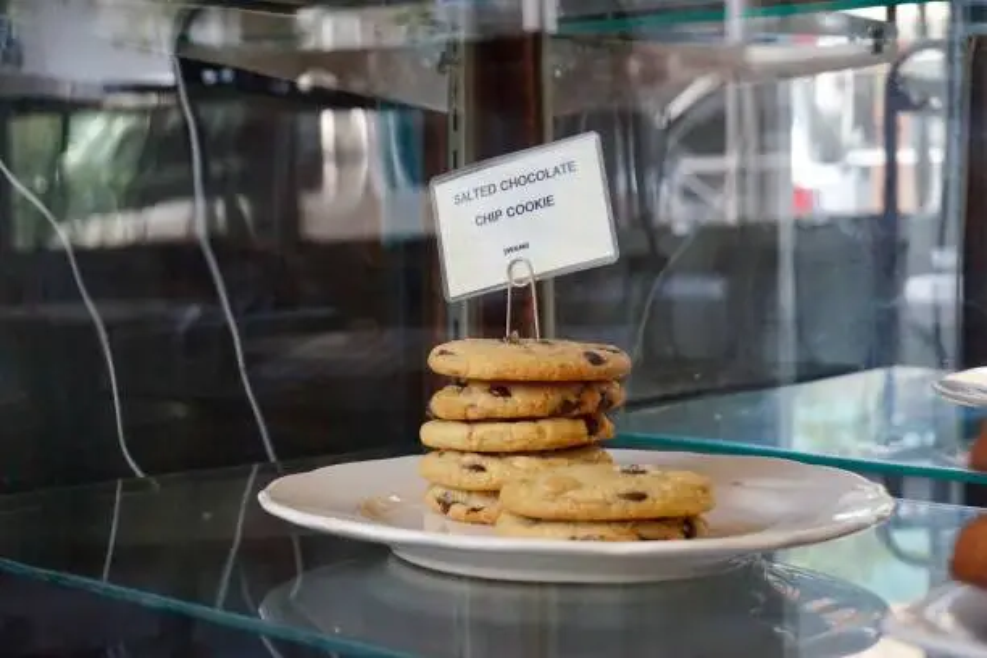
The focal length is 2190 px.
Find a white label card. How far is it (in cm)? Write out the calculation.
Location: (524, 216)
Opposite edges: (439, 247), (607, 186)
Apparent size = √((607 - 439)² + (247 - 186)²) = 179 px
True size ≈ 8.4 cm
Depth = focal length · true size / apparent size = 2190 · 8.4 / 179 = 102.8 cm
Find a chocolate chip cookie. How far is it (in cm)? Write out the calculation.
Location: (607, 494)
Opposite edges: (500, 495), (712, 492)
Apparent size = √((712 - 500)² + (495 - 492)²) = 212 px
True size ≈ 8.5 cm
Depth = focal length · true size / apparent size = 2190 · 8.5 / 212 = 87.8 cm
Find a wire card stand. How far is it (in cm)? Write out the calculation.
Location: (534, 297)
Opposite edges: (520, 339), (521, 258)
Apparent size = √((521 - 520)² + (339 - 258)²) = 81 px
True size ≈ 3.8 cm
Depth = focal length · true size / apparent size = 2190 · 3.8 / 81 = 102.7 cm
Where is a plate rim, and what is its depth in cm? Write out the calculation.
Location: (624, 550)
Opposite edges: (262, 507), (891, 512)
Apparent size = √((891 - 262)² + (512 - 507)²) = 629 px
True size ≈ 25.4 cm
Depth = focal length · true size / apparent size = 2190 · 25.4 / 629 = 88.4 cm
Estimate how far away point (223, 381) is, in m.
1.239
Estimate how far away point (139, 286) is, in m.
1.197
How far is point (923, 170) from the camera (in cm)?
137.0
